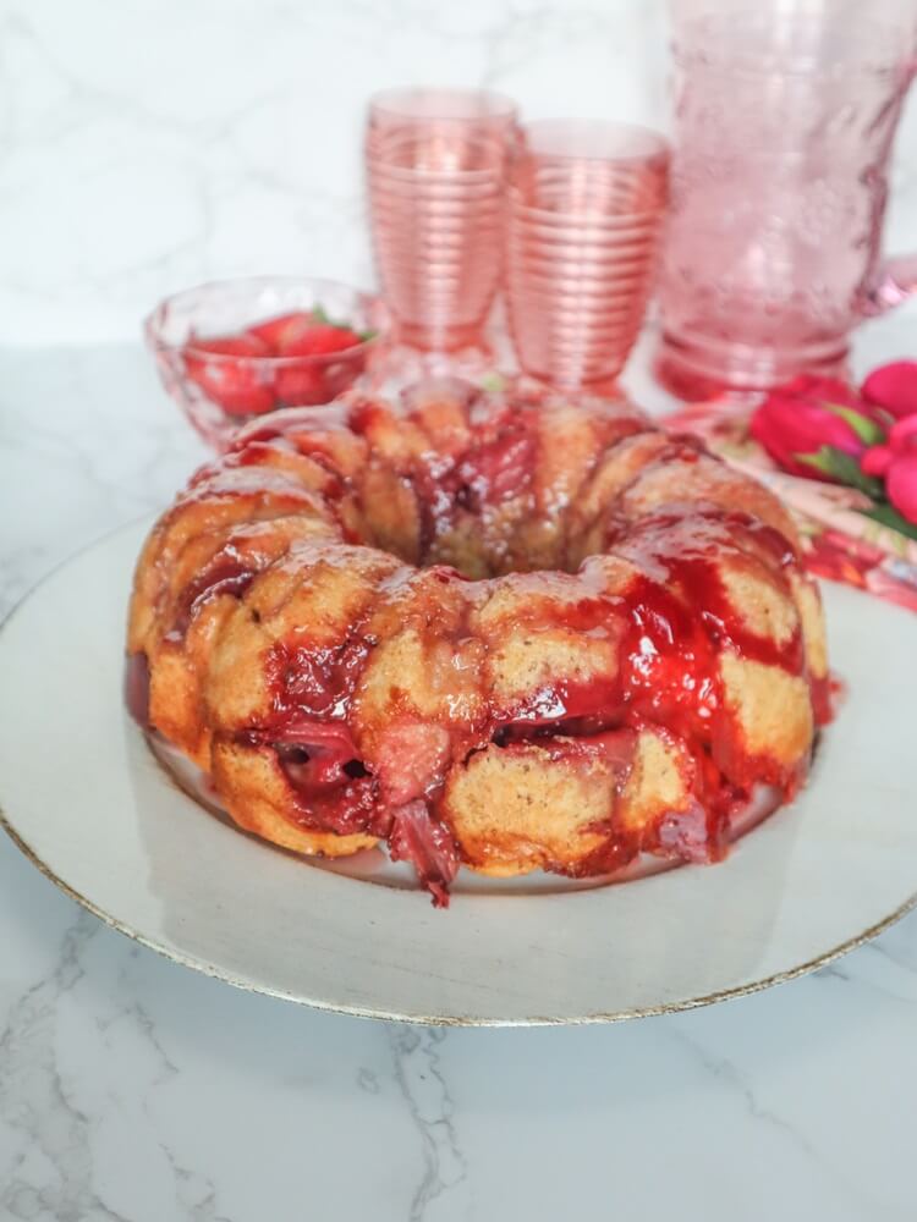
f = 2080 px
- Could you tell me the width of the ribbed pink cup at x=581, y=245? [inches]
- 2.9 inches
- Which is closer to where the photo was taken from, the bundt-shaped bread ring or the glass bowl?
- the bundt-shaped bread ring
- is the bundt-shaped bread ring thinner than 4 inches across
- no
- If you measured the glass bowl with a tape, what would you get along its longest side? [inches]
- 4.4 inches
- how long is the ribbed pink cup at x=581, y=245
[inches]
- 5.2 inches
